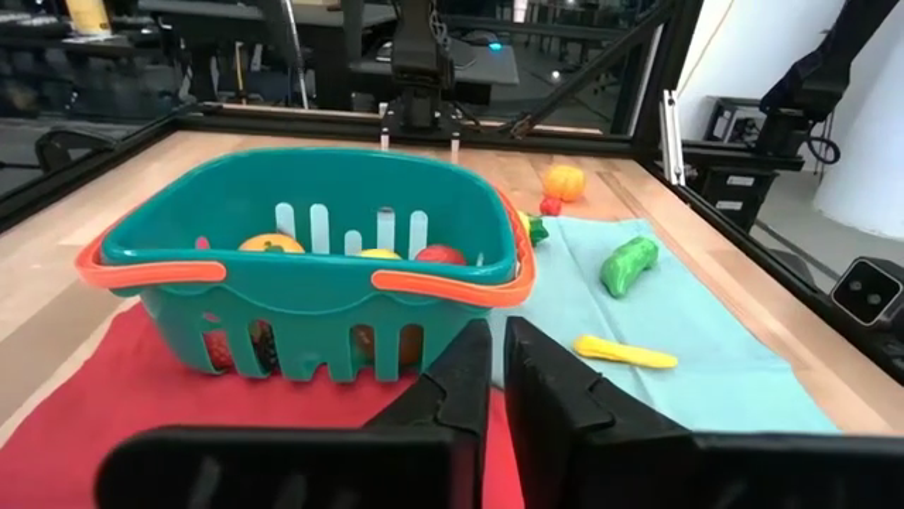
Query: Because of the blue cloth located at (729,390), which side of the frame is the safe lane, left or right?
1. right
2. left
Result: 2
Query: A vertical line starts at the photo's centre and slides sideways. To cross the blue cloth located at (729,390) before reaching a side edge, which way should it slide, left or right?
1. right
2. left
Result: 1
